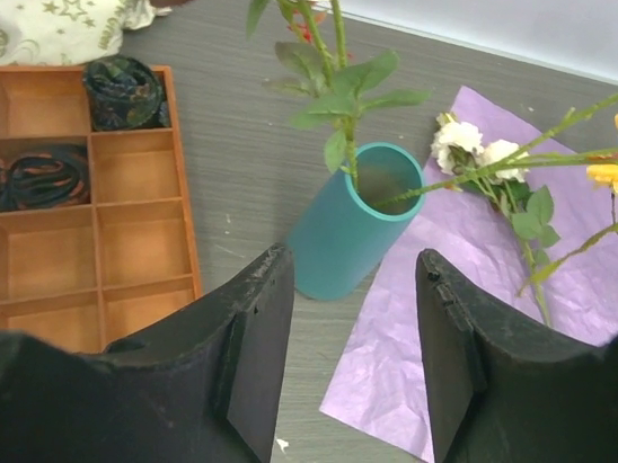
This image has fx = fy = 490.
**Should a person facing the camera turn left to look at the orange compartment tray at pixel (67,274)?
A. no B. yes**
A. no

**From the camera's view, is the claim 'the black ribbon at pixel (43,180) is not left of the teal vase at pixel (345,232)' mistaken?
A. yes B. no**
A. yes

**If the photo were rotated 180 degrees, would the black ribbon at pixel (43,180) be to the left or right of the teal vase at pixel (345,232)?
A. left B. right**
B. right

